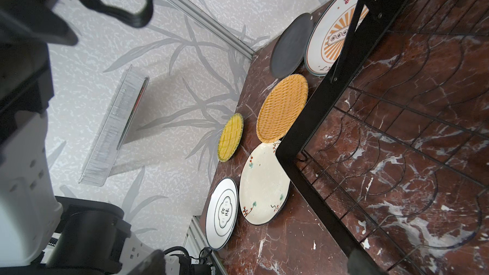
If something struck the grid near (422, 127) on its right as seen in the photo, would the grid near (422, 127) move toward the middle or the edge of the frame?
the middle

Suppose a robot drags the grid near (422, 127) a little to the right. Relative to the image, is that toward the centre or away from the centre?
away from the centre

